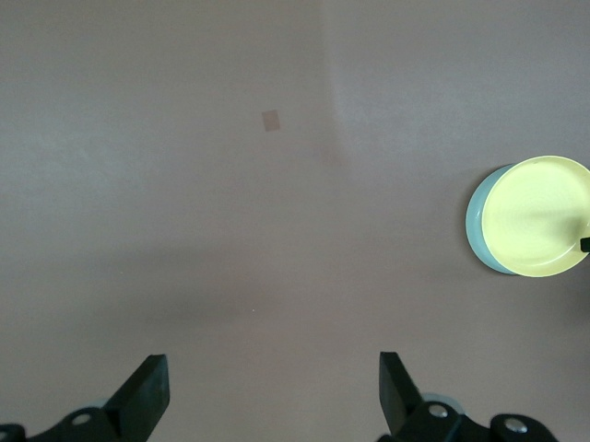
The depth at the point at (214, 386) is 604 mm.
The yellow plate located at (539, 216) has a depth from the camera of 558 mm.
The point at (522, 312) lies at roughly 593 mm from the camera.
The camera sees the point at (371, 292) at a depth of 585 mm.
A straight line from the point at (107, 422) to the yellow plate located at (539, 216) would be 634 mm long.
The distance between the lens and the point at (496, 302) is 590 mm.
The depth at the point at (107, 422) is 103 mm.
The distance of the point at (371, 292) from the point at (214, 386) is about 311 mm.
